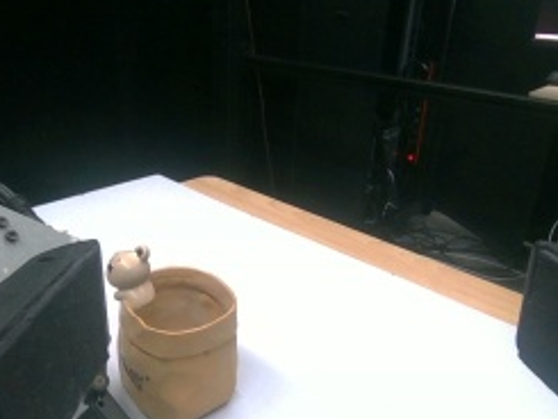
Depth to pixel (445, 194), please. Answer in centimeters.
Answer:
215.9 centimeters
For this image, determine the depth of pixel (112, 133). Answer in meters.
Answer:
1.390 meters
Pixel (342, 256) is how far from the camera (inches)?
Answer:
21.2 inches
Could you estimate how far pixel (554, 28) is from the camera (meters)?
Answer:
1.482 meters
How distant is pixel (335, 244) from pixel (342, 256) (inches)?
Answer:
2.4 inches
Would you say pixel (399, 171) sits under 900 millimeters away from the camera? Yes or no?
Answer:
No
